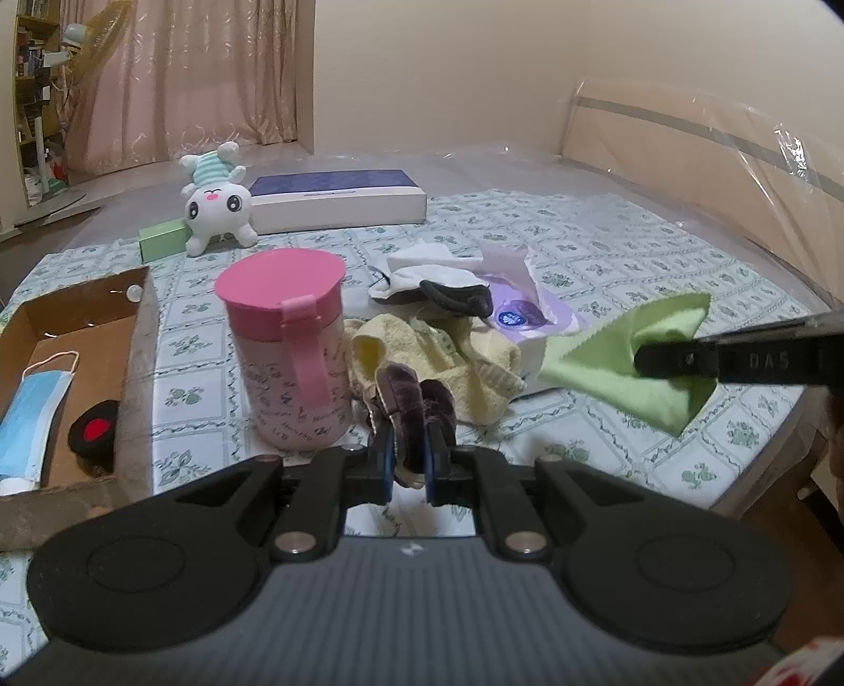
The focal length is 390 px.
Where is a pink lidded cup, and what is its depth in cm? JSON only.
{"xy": [288, 349], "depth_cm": 23.4}
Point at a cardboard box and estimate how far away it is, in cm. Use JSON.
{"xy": [143, 338], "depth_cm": 32.8}
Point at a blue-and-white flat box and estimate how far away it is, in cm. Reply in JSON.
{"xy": [338, 201], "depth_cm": 67.9}
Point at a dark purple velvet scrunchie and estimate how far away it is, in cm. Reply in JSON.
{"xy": [409, 407], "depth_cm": 13.7}
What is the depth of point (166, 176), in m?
1.313
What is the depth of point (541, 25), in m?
1.359
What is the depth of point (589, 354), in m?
0.224
